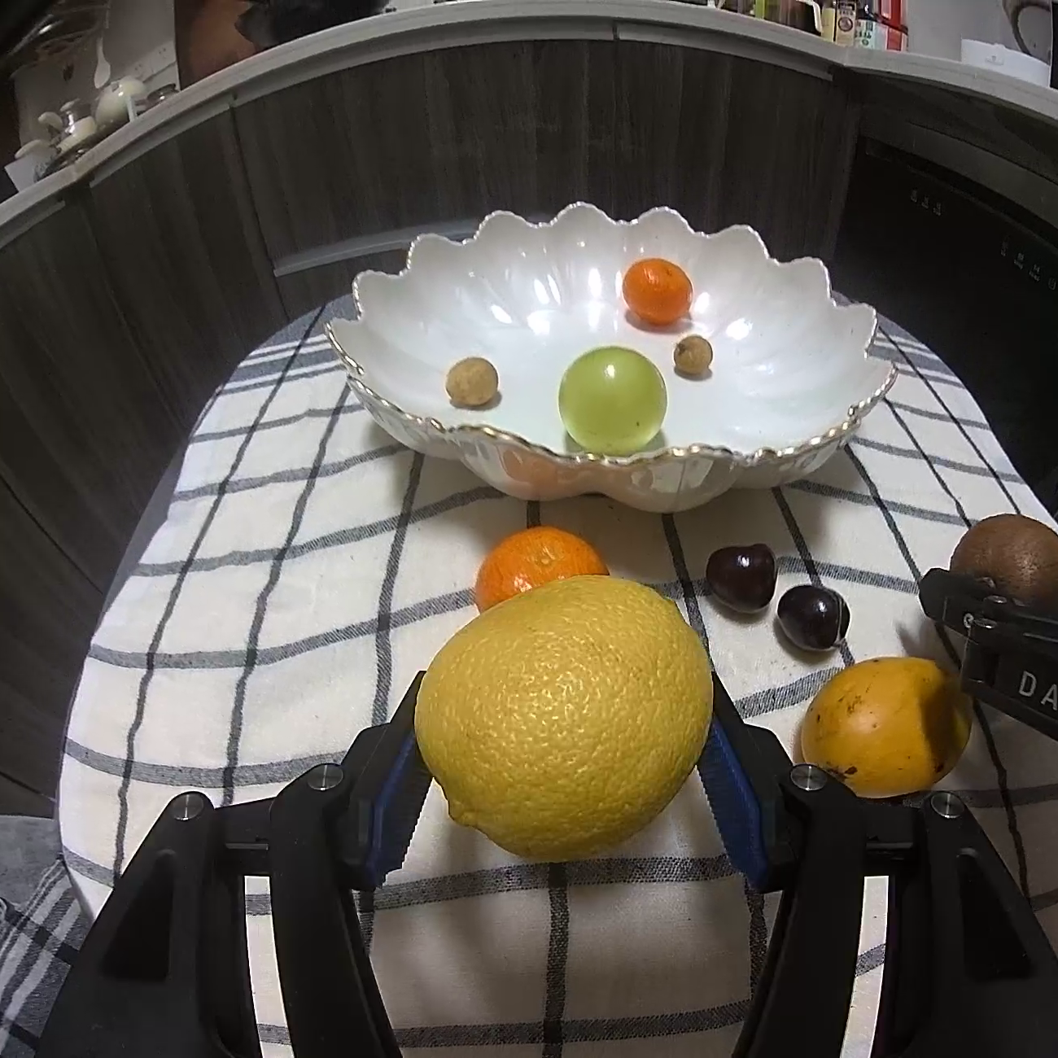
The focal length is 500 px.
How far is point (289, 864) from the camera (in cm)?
5.2
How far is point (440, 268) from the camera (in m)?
0.281
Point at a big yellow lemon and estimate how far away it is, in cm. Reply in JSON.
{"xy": [564, 717], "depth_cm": 7.4}
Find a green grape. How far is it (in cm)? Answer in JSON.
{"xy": [613, 400], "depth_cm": 19.9}
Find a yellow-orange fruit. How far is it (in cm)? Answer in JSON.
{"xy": [881, 725], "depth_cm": 12.2}
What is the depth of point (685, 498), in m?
0.172
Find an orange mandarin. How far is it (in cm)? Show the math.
Location: (539, 558)
Opposite edges: (476, 578), (590, 544)
Size in pixels = √((590 - 476)² + (578 - 544)²) = 119 px
Physical size ≈ 4.0 cm
Distance = focal length · physical size / size in pixels = 500 · 4.0 / 119 = 16.8 cm
